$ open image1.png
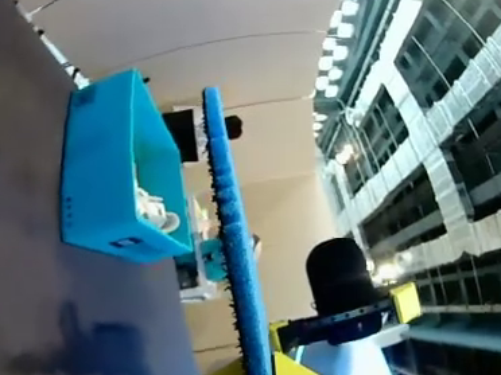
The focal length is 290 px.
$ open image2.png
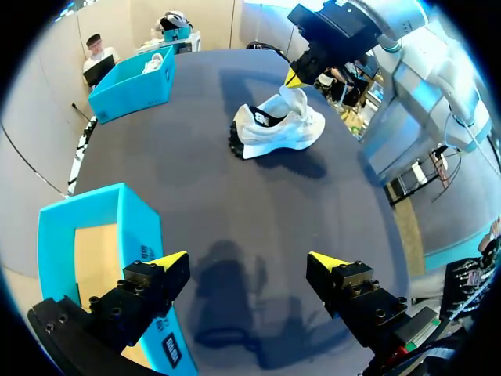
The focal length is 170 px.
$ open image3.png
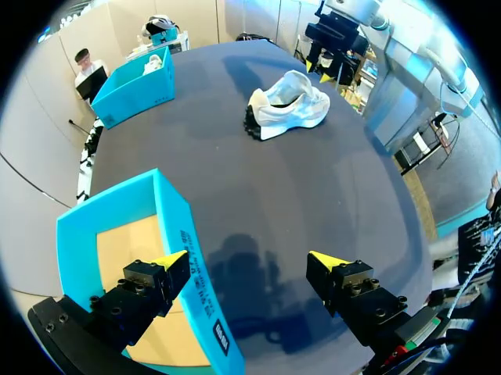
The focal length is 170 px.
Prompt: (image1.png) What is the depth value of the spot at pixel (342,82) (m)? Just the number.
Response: 7.14

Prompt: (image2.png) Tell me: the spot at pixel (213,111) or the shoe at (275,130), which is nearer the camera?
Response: shoe at (275,130)

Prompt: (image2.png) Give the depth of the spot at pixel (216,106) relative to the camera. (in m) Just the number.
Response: 0.48

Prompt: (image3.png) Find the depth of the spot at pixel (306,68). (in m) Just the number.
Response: 0.62

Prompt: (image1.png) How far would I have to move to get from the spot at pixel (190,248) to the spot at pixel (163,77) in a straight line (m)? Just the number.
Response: 1.73

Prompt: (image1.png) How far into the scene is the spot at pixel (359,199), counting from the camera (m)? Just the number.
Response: 7.32

